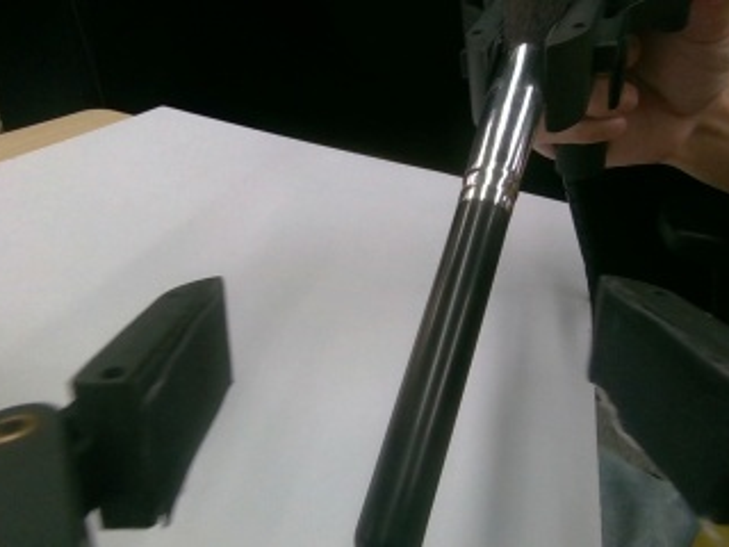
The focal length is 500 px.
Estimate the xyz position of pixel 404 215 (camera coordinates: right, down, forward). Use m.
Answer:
(0.035, -0.051, 0.434)

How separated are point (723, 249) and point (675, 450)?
0.338m

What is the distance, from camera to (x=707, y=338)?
0.067m

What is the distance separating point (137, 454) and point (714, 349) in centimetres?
7.9

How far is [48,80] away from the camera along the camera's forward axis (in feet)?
4.019

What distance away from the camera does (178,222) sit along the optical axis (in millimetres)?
377

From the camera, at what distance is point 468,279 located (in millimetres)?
80

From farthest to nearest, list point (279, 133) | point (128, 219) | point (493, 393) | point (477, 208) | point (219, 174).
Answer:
1. point (279, 133)
2. point (219, 174)
3. point (128, 219)
4. point (493, 393)
5. point (477, 208)

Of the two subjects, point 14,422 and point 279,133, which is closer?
point 14,422

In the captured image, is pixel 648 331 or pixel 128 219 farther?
pixel 128 219

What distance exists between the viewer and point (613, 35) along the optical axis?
0.130 m

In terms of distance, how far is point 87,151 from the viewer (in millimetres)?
460

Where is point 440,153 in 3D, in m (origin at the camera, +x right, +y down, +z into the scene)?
(0.161, -0.253, 1.045)

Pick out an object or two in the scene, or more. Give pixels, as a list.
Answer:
- chrome band (500,137)

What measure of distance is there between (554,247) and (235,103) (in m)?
0.972

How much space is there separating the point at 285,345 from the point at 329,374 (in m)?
0.033

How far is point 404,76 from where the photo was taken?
99.1 centimetres

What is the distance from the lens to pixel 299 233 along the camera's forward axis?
0.388 meters
